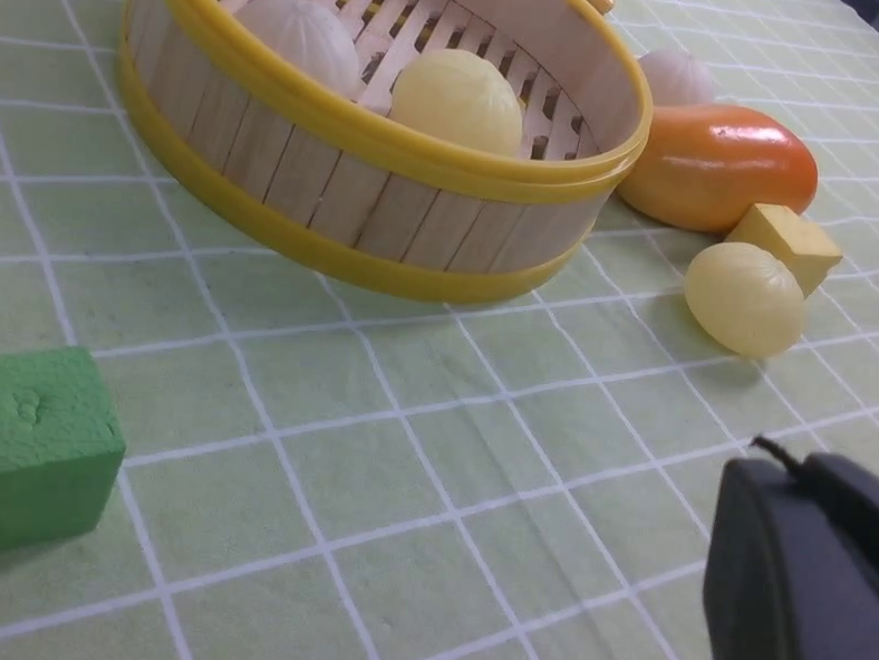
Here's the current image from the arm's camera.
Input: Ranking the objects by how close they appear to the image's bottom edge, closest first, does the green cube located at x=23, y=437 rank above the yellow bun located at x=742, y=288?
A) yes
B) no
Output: A)
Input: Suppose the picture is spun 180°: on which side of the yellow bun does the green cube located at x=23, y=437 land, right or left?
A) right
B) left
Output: A)
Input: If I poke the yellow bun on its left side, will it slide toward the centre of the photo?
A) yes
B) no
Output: B)
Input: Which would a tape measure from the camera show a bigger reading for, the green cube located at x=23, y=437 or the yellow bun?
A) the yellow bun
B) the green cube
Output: A)
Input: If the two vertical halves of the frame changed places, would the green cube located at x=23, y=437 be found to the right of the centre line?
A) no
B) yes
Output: B)
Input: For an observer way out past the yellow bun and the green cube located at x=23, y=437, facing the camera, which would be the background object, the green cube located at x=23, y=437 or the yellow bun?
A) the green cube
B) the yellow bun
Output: A)
